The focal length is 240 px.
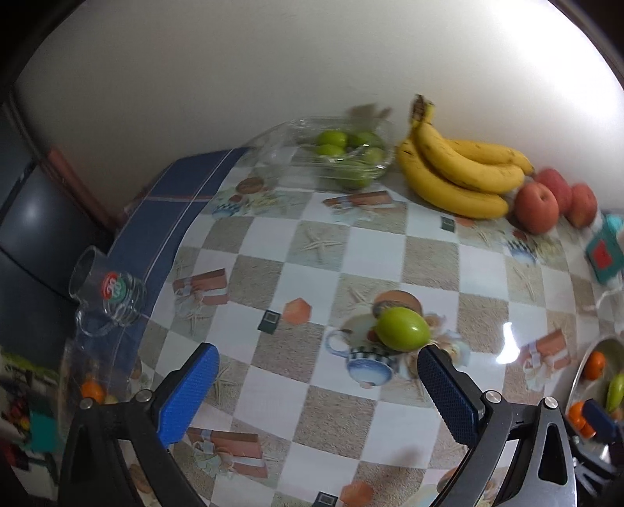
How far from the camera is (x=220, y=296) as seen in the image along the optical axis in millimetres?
276

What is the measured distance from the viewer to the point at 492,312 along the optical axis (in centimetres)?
20.3

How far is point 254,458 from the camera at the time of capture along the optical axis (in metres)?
0.182

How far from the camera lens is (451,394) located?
0.073 m

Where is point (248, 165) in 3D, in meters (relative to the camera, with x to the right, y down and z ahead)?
(-0.125, -0.202, 0.399)

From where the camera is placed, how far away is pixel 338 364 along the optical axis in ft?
0.714

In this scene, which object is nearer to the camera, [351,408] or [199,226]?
[351,408]

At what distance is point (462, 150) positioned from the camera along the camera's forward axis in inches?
9.56

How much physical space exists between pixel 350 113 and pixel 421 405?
420 millimetres

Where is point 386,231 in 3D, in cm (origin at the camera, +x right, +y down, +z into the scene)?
(8.4, -5.2, 27.4)

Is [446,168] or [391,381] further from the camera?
[446,168]

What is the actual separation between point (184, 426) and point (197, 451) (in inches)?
8.03

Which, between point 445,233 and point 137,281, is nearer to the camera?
point 445,233

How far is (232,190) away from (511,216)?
17.48 inches

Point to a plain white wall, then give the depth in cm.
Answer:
(272, 70), 28.8 cm

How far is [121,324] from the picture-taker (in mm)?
276

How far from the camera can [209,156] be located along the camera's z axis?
0.461m

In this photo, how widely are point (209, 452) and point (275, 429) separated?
0.287 ft
